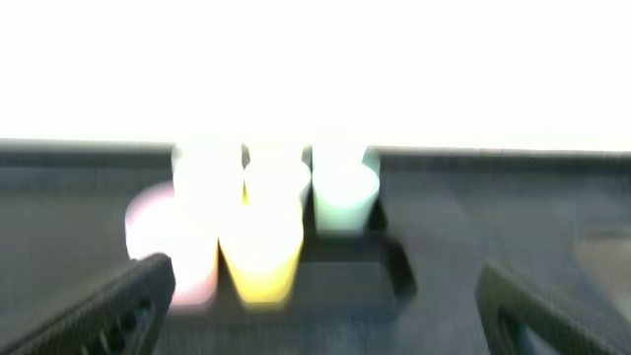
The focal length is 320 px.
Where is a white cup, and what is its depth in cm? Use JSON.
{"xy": [351, 207], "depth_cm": 34.7}
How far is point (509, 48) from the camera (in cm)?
44.6
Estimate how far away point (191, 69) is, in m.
0.434
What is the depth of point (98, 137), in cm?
48.1
